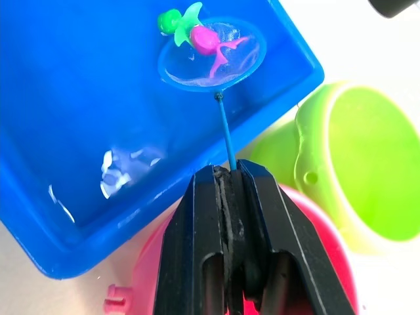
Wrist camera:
Estimate how far from the lens pixel (x=171, y=191) is. Measure in inches.
Answer: ~4.9in
Are the camera and pixel (x=388, y=22) separated by more than 36in? True or false?
Answer: False
camera to pixel (x=84, y=211) distance pls
Measure in inches.
Answer: ~6.2in
What is the distance between the camera and pixel (x=361, y=94)? Measure in inches.
Answer: ~7.0in
For pixel (x=112, y=205) and pixel (x=158, y=103), whose distance to the camera is larger?
Answer: Pixel (x=158, y=103)
